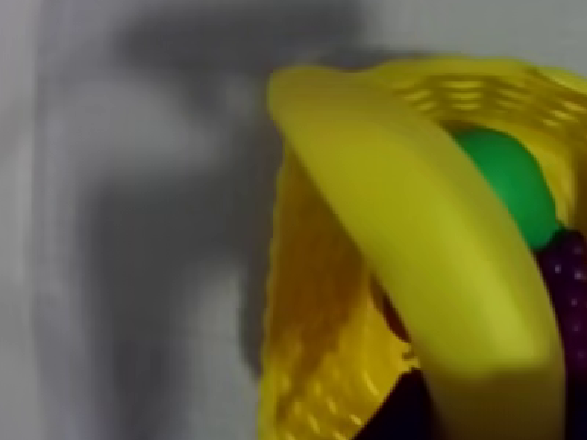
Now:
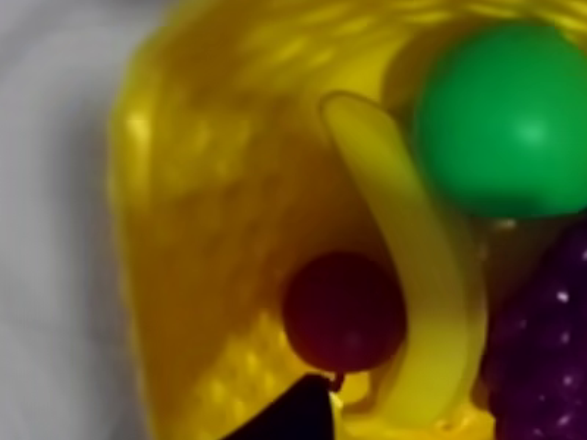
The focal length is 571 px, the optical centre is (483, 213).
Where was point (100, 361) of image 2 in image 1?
[175, 348]
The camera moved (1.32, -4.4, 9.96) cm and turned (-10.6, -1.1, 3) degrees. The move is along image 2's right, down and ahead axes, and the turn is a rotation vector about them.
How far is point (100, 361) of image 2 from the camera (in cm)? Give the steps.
Same point in image 1: (175, 348)
Lens distortion: too large to triangulate
Depth ≈ 25.8 cm
